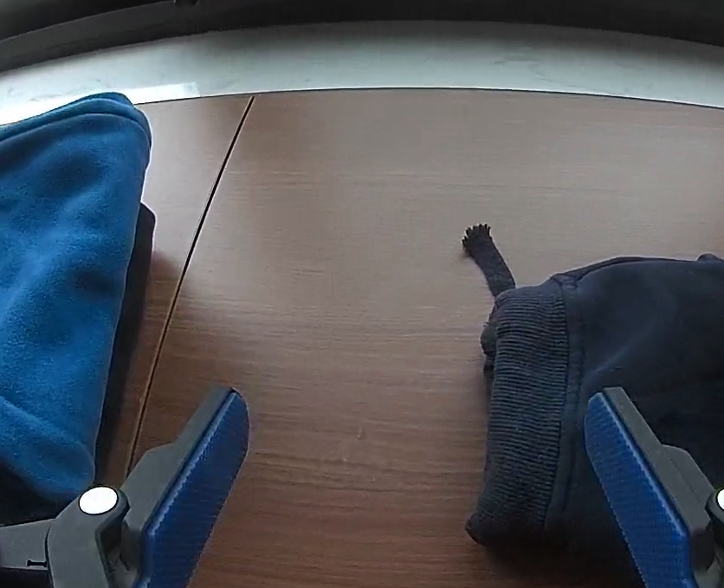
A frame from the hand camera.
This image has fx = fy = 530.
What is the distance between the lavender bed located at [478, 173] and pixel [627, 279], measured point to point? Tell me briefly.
This photo doesn't show any lavender bed.
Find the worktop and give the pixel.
[388, 187]
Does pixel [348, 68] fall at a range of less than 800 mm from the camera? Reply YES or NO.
YES
